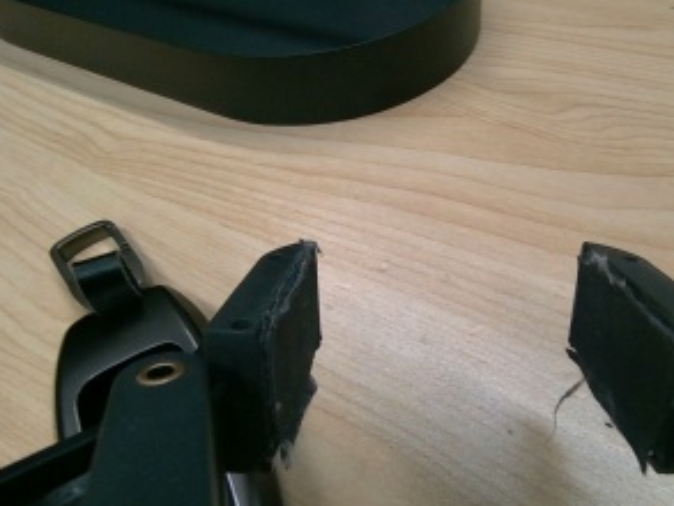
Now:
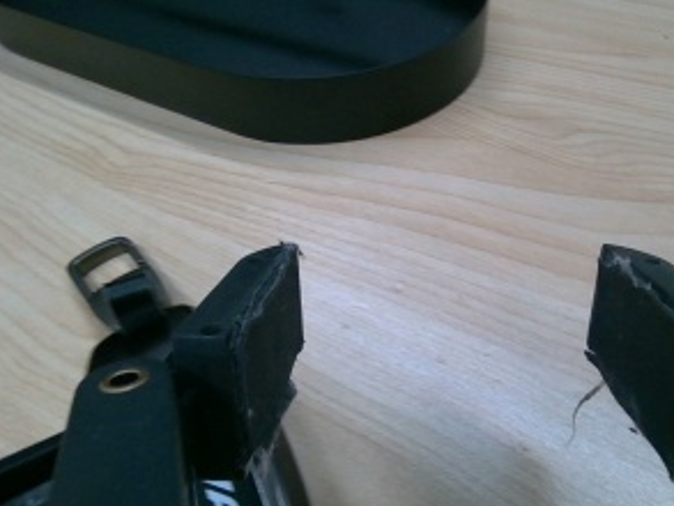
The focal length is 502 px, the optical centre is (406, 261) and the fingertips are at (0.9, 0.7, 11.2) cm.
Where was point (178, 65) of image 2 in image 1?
[164, 47]
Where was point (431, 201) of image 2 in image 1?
[420, 179]
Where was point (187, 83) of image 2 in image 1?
[174, 66]
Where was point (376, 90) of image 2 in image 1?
[364, 67]
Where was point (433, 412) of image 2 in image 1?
[415, 394]
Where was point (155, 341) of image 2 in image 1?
[128, 322]
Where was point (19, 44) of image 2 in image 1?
[15, 35]
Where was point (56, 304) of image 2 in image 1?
[39, 288]
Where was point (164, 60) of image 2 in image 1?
[151, 43]
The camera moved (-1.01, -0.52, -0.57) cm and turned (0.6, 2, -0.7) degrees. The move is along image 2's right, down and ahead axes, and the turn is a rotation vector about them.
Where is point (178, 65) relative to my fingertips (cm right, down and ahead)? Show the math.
Match in image 1: (164, 47)
Lens distortion: small
With the camera's turn undone = (164, 47) rotated by (-0.6, -2, 0.7) degrees = (146, 46)
Parallax in x = 146 − 178 = -32 px
Pixels from centre = 146 − 406 = -260 px
Depth = (focal length × move right − pixels from centre × move ahead) / parallax = (502 × (-1.01) − (-260) × (-0.57)) / (-32) = (-507.02 − 148.2) / (-32) = -655.22 / (-32) = 20.5 cm
Right of the camera = (x − centre x) × depth / focal length = (178 − 406) × 20.5 / 502 = -9.3 cm
Down from the camera = (y − centre y) × depth / focal length = (65 − 261) × 20.5 / 502 = -8.0 cm
Offset = (right, down, depth) − fingertips = (-9.3, -8.0, 20.5) − (0.9, 0.7, 11.2) = (-10.2, -8.7, 9.3) cm
Would the fingertips close on that exact spot? no
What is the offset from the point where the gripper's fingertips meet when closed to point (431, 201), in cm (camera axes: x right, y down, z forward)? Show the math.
Match in image 1: (420, 179)
Lens distortion: small
With the camera's turn undone = (420, 179) rotated by (-0.6, -2, 0.7) degrees = (403, 184)
Parallax in x = 403 − 431 = -28 px
Pixels from centre = 403 − 406 = -3 px
Depth = (focal length × move right − pixels from centre × move ahead) / parallax = (502 × (-1.01) − (-3) × (-0.57)) / (-28) = (-507.02 − 1.71) / (-28) = -508.73 / (-28) = 18.2 cm
Right of the camera = (x − centre x) × depth / focal length = (431 − 406) × 18.2 / 502 = 0.9 cm
Down from the camera = (y − centre y) × depth / focal length = (201 − 261) × 18.2 / 502 = -2.2 cm
Offset = (right, down, depth) − fingertips = (0.9, -2.2, 18.2) − (0.9, 0.7, 11.2) = (0.0, -2.9, 7.0) cm
Would the fingertips close on that exact spot? no
